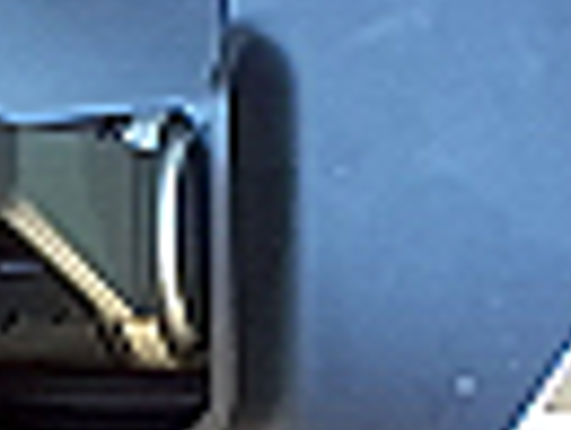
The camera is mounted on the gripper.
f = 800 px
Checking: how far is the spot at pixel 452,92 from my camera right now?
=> 40.1 cm.
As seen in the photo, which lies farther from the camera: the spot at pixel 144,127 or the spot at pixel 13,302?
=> The spot at pixel 144,127.
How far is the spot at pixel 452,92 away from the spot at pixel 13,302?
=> 23.4 cm.
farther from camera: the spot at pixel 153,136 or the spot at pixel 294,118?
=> The spot at pixel 294,118.
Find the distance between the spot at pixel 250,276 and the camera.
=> 38.6 cm.
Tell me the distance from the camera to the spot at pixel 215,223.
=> 36.4 cm.
